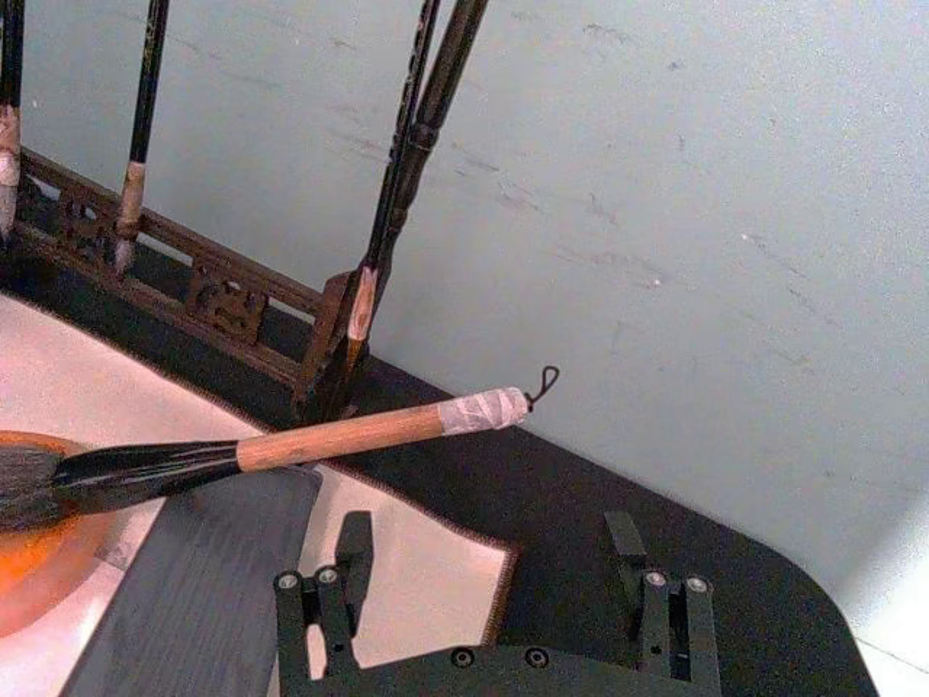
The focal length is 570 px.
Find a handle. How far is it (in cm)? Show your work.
Pixel: (495, 407)
Edge pixels: (239, 460), (528, 403)
Span in the image = √((528 - 239)² + (460 - 403)²) = 295 px
Physical span ≈ 11.6 cm
Depth = focal length × physical span / span in the image = 570 × 11.6 / 295 = 22.4 cm
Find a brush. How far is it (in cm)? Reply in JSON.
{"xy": [47, 487], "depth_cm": 25.1}
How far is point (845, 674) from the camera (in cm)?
35.8
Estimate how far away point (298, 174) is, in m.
0.459
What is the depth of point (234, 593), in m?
0.220
